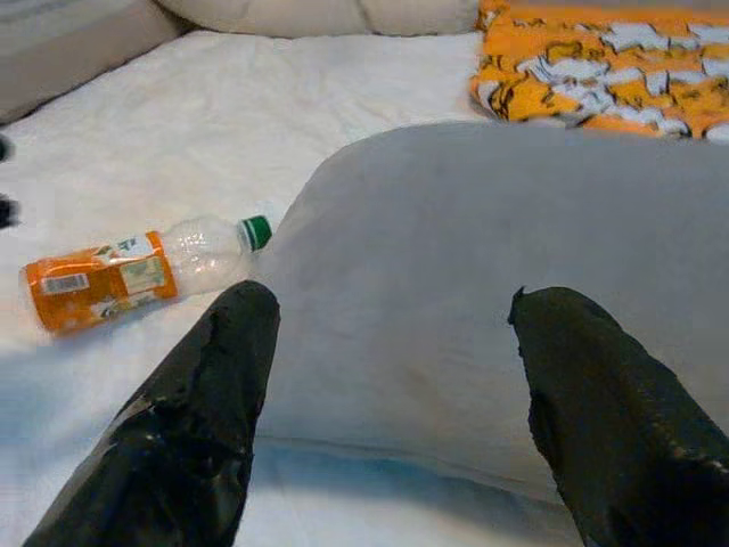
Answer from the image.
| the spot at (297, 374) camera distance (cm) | 19 |
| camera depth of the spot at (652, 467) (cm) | 6 |
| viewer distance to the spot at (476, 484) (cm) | 23 |
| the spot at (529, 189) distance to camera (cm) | 22 |
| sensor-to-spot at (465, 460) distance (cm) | 17 |
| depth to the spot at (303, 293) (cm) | 21 |
